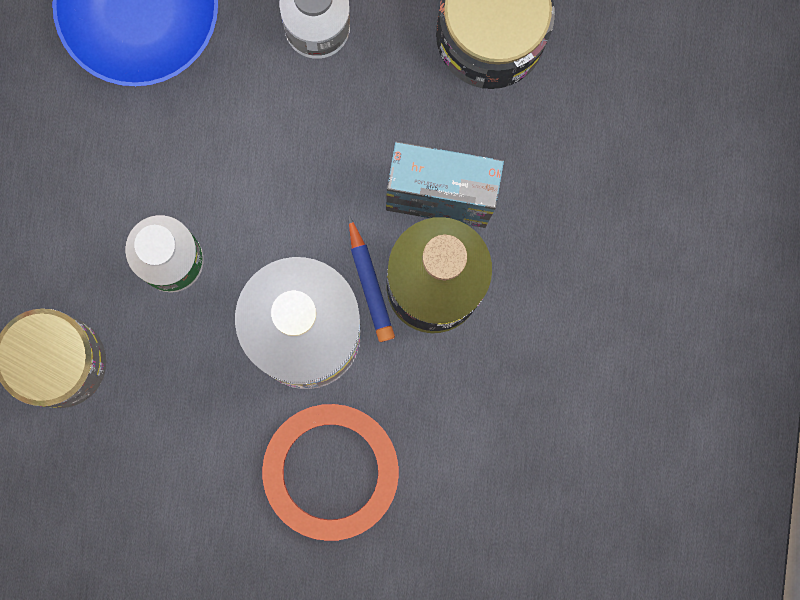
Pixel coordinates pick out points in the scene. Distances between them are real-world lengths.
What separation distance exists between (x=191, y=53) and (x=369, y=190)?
0.180 m

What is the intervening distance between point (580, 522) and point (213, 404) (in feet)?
1.015

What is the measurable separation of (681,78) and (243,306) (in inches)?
18.28

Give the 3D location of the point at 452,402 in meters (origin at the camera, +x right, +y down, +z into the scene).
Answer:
(0.042, 0.082, 1.903)

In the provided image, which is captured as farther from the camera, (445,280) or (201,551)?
(201,551)

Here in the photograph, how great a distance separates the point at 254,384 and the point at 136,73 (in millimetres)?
267

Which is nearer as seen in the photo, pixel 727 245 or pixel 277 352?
pixel 277 352

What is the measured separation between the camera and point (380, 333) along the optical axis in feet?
6.211

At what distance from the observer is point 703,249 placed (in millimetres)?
1913

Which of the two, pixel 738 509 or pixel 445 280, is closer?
pixel 445 280

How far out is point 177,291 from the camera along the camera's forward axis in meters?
1.904

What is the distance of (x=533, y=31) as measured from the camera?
1800 mm

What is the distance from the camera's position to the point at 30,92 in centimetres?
191.4

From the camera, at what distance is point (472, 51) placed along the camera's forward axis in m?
1.799

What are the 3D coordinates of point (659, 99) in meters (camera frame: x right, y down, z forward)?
(0.211, -0.163, 1.920)

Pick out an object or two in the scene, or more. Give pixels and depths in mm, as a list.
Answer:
- can [50,359]: 1791 mm
- box [443,184]: 1751 mm

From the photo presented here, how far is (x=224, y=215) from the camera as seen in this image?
191.0 cm

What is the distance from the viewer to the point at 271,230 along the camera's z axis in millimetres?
1910
